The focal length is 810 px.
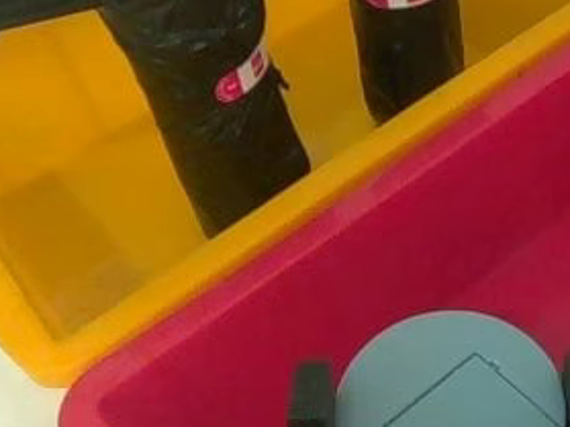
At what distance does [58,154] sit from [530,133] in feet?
0.71

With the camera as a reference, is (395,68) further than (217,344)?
Yes

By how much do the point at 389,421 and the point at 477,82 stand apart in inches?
5.23

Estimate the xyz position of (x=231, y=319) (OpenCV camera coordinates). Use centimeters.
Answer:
(-1.3, 2.8, 21.6)

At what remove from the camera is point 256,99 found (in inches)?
10.77

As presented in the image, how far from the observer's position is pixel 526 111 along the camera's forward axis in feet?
0.80

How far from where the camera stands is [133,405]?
210 millimetres

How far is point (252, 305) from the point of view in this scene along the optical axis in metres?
0.22

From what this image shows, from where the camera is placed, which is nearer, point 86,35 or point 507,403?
point 507,403

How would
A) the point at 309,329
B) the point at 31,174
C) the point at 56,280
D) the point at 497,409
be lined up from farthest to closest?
the point at 31,174 > the point at 56,280 > the point at 309,329 > the point at 497,409

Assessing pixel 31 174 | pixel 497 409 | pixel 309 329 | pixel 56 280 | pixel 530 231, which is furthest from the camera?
pixel 31 174

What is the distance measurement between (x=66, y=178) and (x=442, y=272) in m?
0.18

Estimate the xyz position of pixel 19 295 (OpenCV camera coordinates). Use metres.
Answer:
(-0.072, 0.022, 0.235)

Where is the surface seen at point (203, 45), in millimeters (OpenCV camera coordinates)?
(-24, -51, 249)

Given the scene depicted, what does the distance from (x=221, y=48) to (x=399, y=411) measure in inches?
5.45

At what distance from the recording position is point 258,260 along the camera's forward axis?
0.729 ft

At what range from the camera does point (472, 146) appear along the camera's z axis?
0.24 meters

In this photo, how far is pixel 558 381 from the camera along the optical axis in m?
0.15

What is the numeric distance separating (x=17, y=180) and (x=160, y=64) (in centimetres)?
14.3

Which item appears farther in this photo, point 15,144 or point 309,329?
point 15,144

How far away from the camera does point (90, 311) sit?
319 millimetres

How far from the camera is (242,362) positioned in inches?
8.88
